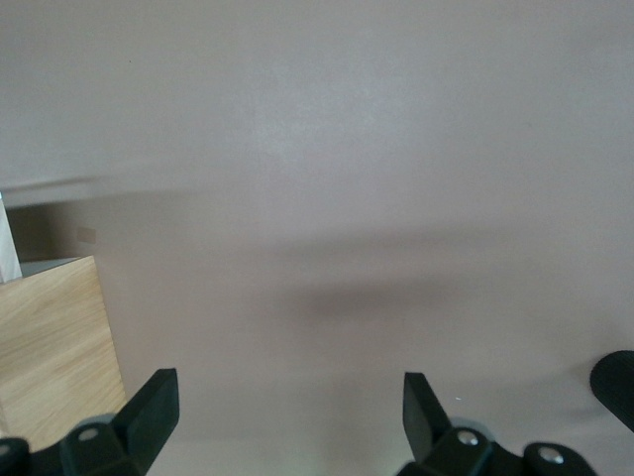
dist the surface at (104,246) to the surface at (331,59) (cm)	42.9
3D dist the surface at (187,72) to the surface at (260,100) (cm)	10.7
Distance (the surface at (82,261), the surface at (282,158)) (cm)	32.8
